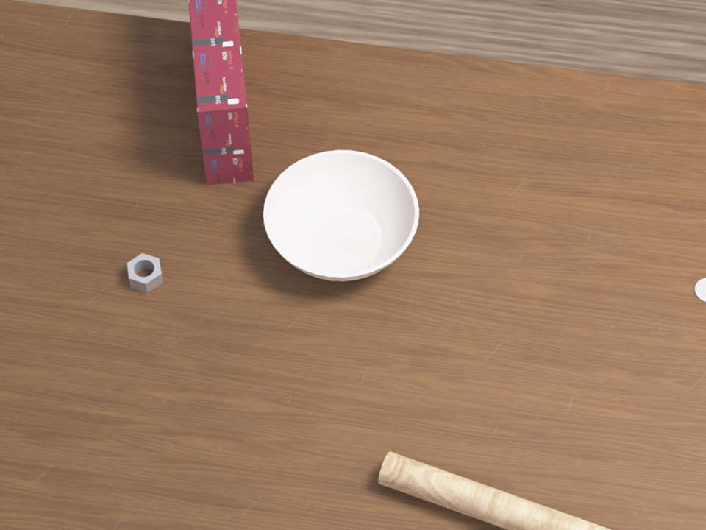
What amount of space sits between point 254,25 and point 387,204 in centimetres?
103.9

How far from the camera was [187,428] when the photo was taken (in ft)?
4.507

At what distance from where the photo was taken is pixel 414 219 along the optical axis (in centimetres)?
143.2

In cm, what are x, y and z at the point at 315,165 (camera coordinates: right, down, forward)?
(-3.1, -8.0, 147.2)

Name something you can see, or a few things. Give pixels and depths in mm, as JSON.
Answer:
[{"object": "nut", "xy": [141, 265], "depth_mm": 1449}]

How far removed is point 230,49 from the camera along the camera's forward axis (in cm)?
145.3

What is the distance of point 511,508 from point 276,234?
0.299 meters

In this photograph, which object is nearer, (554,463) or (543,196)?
(554,463)

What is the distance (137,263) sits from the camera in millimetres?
1445

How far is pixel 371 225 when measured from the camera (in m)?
1.471

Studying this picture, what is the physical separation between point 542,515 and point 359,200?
1.055 ft

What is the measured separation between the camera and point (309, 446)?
1.364 meters

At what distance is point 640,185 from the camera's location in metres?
1.496

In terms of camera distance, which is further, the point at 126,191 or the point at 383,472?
the point at 126,191

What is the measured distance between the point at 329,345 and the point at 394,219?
0.123 metres

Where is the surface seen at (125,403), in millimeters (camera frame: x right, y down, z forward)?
(-175, 106, 1387)

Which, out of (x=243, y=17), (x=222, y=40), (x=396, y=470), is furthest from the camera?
(x=243, y=17)

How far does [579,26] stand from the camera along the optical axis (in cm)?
245.2
